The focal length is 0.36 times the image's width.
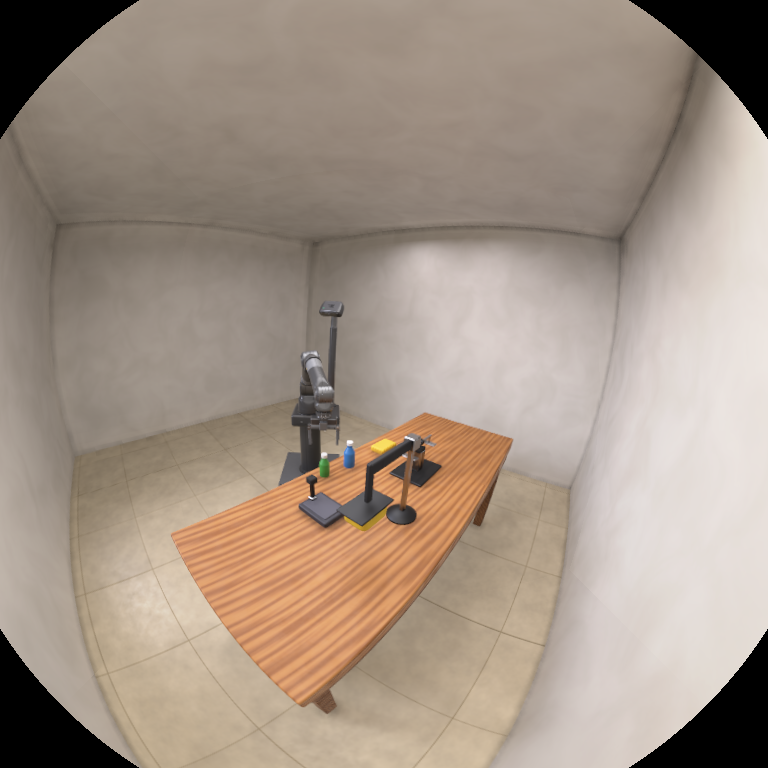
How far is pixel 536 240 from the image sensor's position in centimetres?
216.6

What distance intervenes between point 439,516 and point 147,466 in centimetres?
284.9

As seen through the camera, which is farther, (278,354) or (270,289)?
(278,354)

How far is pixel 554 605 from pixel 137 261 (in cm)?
481.7

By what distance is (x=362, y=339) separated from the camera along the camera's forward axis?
12.035ft

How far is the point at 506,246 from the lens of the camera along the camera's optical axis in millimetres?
2363

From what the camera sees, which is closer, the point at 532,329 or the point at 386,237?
the point at 532,329

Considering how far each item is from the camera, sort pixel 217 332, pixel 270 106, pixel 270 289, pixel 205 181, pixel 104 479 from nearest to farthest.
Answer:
pixel 270 106 → pixel 205 181 → pixel 104 479 → pixel 217 332 → pixel 270 289

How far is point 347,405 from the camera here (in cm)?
405.0

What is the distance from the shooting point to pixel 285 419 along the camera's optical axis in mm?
3618

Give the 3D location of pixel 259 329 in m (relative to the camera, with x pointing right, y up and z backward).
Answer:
(-1.791, 0.784, -3.622)

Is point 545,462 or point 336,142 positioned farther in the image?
point 545,462

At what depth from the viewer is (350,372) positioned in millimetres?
3900

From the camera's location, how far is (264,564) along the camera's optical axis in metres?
0.688

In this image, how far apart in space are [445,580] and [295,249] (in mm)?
4418

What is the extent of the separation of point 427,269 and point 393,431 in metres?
2.037

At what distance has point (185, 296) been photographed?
8.548 feet

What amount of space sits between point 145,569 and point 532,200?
3.821 meters

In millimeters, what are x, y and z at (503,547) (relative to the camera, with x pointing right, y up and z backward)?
(898, -1229, -1675)

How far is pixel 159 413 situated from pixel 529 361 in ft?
14.074

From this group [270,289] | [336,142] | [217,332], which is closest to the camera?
[336,142]

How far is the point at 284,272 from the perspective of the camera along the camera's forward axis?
12.146ft

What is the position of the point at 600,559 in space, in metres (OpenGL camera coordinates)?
(1.086, -0.880, -0.868)
